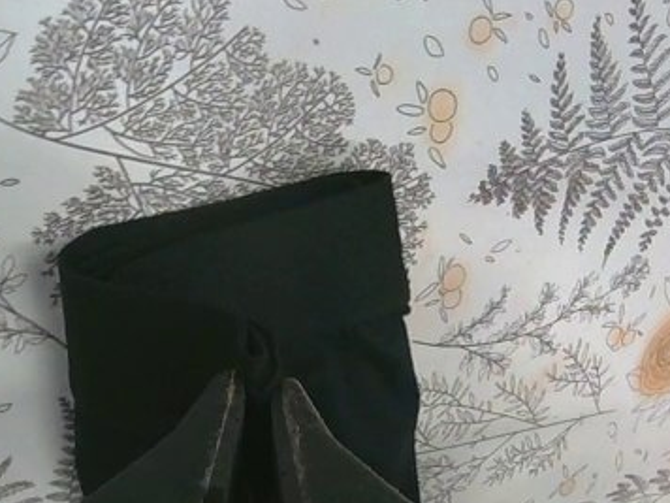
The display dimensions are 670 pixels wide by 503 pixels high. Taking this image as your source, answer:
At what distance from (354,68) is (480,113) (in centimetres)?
5.1

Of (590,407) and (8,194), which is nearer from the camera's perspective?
(8,194)

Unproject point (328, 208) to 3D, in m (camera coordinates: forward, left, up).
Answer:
(0.206, 0.002, 0.012)

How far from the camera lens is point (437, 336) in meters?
0.261

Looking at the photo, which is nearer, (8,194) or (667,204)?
(8,194)

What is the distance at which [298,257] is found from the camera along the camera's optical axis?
0.206 m

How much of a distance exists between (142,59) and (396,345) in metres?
0.121

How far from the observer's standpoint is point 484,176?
0.247 metres

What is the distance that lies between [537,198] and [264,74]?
0.118m

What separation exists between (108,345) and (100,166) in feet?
0.145

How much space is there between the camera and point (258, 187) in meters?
0.202

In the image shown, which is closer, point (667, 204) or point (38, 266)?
point (38, 266)

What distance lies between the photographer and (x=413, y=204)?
0.234 meters

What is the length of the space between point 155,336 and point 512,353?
0.170 metres

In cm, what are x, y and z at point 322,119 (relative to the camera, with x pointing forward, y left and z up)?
(20.6, 0.4, 3.6)

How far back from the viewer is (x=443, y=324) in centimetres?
26.1

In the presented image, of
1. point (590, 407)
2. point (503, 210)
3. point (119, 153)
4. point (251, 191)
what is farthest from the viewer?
point (590, 407)

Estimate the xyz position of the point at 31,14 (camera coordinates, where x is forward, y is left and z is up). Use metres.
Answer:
(0.157, 0.065, 0.051)

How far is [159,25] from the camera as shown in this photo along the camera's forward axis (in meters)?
0.173

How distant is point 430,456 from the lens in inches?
11.10

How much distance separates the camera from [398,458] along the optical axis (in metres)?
0.261

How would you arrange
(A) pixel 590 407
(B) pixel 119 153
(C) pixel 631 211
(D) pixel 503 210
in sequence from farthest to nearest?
1. (A) pixel 590 407
2. (C) pixel 631 211
3. (D) pixel 503 210
4. (B) pixel 119 153

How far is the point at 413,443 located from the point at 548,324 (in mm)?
73
